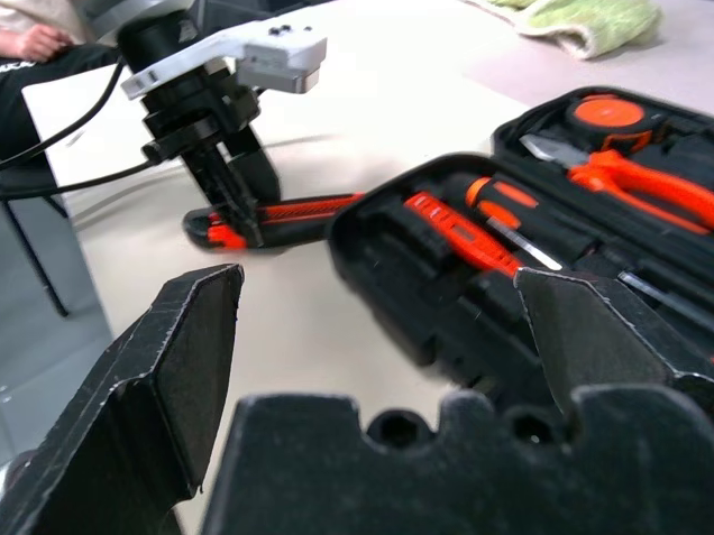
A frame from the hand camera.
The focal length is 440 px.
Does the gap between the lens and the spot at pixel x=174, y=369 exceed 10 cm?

No.

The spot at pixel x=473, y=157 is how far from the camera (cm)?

I'd say 29.9 cm.

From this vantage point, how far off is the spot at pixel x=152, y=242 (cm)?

Somewhere near 30.9 cm.

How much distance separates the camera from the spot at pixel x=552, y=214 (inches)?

10.2 in or so.

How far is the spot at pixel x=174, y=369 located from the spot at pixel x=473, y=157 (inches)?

I get 10.8 in.

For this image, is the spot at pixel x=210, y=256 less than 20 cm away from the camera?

No.

